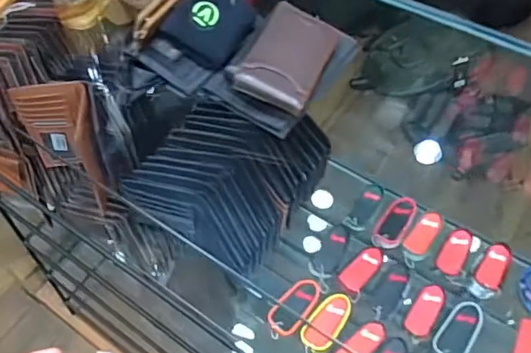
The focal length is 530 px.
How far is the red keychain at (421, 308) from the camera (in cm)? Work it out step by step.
Edges: (437, 285), (412, 336)
Physical size ≈ 7.4 cm
Size in the image = √((437 − 412)² + (336 − 285)²) = 57 px
Distance from the camera = focal length × physical size ÷ size in the image = 530 × 7.4 ÷ 57 = 68.8 cm
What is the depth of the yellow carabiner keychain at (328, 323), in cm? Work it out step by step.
Edges: (345, 295), (308, 349)
Physical size ≈ 8.6 cm
Size in the image = √((345 − 308)² + (349 − 295)²) = 65 px
Distance from the camera = focal length × physical size ÷ size in the image = 530 × 8.6 ÷ 65 = 70.1 cm
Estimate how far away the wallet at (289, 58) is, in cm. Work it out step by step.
Edges: (305, 12), (260, 100)
Physical size ≈ 9.4 cm
Size in the image = √((305 − 260)² + (100 − 12)²) = 99 px
Distance from the camera = focal length × physical size ÷ size in the image = 530 × 9.4 ÷ 99 = 50.3 cm
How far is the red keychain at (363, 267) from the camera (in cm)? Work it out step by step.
Edges: (380, 249), (344, 289)
Physical size ≈ 7.5 cm
Size in the image = √((380 − 344)² + (289 − 249)²) = 54 px
Distance from the camera = focal length × physical size ÷ size in the image = 530 × 7.5 ÷ 54 = 73.6 cm
